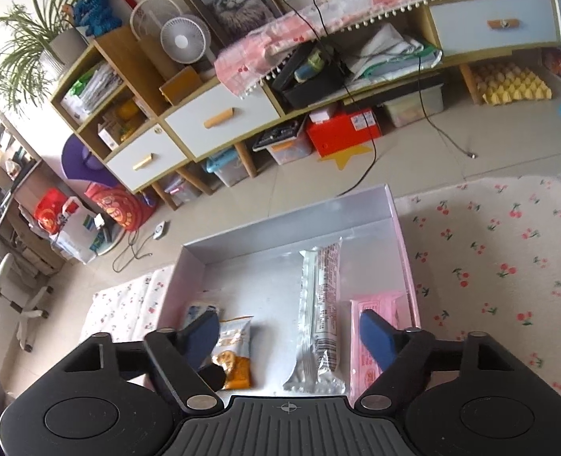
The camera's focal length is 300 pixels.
Q: Report the point-to-point distance between the long silver wrapper at (x=319, y=308) and point (x=117, y=149).
A: From the long silver wrapper at (x=319, y=308) to point (x=117, y=149) it is 44.3 inches.
Q: Between the long silver wrapper at (x=319, y=308) and the pink packet at (x=362, y=362), which is nearer the lens?
A: Comparing the pink packet at (x=362, y=362) with the long silver wrapper at (x=319, y=308), the nearer to the camera is the pink packet.
Q: Give me the depth of the shallow silver box at (x=289, y=216).
A: The shallow silver box at (x=289, y=216) sits 11.9 inches from the camera.
Q: Does the camera see the tiled floor at (x=409, y=164) from a shorter distance than point (x=202, y=216)? Yes or no?
A: Yes
Q: Say how far the tiled floor at (x=409, y=164) is from point (x=262, y=143).
A: A straight line from the tiled floor at (x=409, y=164) to point (x=262, y=143) would be 19.3 inches long.
Q: What's the distance to the orange-and-white biscuit packet at (x=236, y=353) from the camera position?
A: Relative to the camera, the orange-and-white biscuit packet at (x=236, y=353) sits at a depth of 9.8 inches.
Q: Estimate depth: point (x=355, y=433).
A: The z-distance from the camera to point (x=355, y=433) is 1.8 inches.
Q: What's the distance from my viewpoint to point (x=117, y=149)?
A: The distance from the camera to point (x=117, y=149) is 40.8 inches.
